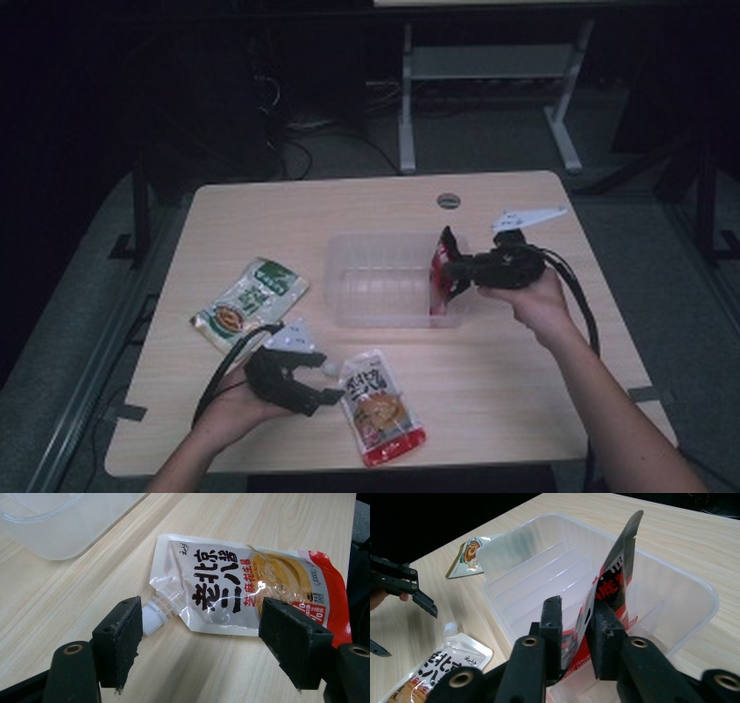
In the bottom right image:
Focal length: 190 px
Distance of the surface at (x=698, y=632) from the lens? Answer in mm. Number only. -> 208
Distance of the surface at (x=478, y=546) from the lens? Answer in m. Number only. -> 0.411
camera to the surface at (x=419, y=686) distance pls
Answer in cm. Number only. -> 22.0
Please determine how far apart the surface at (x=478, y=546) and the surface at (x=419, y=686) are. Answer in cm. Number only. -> 28.8
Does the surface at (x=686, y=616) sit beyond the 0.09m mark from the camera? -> Yes.
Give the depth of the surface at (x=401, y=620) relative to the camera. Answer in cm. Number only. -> 33.7
